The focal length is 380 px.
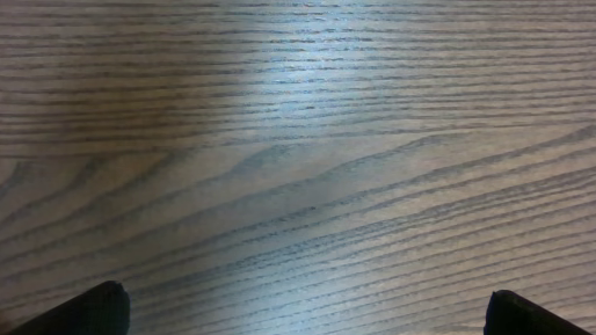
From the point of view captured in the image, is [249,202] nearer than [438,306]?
Yes

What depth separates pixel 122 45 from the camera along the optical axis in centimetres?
16.6

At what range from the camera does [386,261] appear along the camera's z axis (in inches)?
8.24

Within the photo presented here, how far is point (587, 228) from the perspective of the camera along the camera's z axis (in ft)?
0.74

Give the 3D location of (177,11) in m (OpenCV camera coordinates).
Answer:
(-0.052, -0.069, 0.166)

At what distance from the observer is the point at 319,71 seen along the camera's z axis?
0.18 metres

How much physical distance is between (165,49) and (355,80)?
0.09 metres

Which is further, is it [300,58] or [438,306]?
[438,306]

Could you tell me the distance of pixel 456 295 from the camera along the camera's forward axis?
22.2 cm

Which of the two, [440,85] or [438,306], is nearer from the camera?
[440,85]

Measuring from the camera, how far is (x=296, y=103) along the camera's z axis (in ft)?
0.60

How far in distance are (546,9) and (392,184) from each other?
0.12 meters

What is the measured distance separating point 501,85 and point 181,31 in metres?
0.16

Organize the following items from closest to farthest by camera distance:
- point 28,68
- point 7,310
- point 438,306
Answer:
point 28,68 < point 7,310 < point 438,306

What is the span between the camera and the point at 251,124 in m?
0.18

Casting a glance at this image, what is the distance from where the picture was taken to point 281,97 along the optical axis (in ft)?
0.59

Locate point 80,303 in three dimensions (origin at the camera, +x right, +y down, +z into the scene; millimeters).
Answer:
(-45, 28, 79)

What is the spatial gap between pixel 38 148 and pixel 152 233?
0.205 feet

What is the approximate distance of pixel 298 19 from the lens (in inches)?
6.86

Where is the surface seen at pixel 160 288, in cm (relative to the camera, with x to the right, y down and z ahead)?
(-7.0, 6.2, 19.4)

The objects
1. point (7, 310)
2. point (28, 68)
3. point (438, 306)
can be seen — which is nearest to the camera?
point (28, 68)

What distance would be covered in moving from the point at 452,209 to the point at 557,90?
86mm

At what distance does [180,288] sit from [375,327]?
113 millimetres
